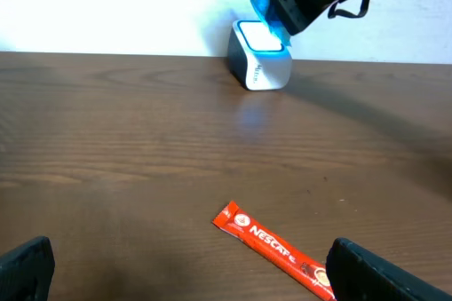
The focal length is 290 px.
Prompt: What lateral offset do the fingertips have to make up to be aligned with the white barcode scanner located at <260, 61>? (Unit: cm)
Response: Right by 12.0 centimeters.

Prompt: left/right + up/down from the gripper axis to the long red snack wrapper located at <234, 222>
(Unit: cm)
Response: Right by 4.5 centimeters / down by 11.4 centimeters.

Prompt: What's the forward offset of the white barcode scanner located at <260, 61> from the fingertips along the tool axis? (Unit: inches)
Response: Around 16.8 inches.

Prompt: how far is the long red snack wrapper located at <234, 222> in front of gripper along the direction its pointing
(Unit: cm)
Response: Around 15.2 centimeters.

